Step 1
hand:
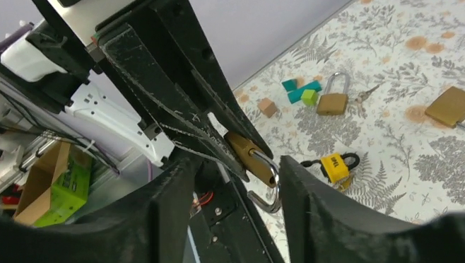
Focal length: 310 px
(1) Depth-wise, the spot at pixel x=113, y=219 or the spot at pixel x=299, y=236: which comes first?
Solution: spot at pixel x=113, y=219
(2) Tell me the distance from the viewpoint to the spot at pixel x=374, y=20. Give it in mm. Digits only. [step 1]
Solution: 714
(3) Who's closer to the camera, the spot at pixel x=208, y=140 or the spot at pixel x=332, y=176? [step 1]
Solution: spot at pixel x=208, y=140
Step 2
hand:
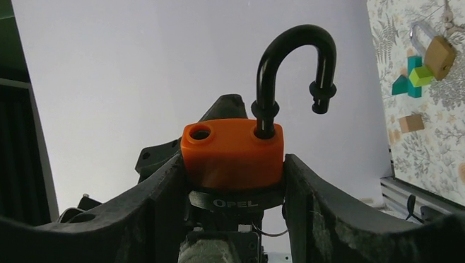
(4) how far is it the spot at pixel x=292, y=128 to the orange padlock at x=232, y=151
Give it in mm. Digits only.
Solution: 732
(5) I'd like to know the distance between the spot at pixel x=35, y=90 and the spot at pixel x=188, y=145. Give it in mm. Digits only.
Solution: 935
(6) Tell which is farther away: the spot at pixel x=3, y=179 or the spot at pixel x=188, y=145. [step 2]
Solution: spot at pixel x=3, y=179
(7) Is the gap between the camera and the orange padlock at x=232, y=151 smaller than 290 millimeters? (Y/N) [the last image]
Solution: Y
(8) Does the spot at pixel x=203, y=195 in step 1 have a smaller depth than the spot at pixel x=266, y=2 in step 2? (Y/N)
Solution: Y
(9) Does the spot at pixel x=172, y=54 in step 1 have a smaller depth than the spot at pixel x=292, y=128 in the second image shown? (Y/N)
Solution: Y
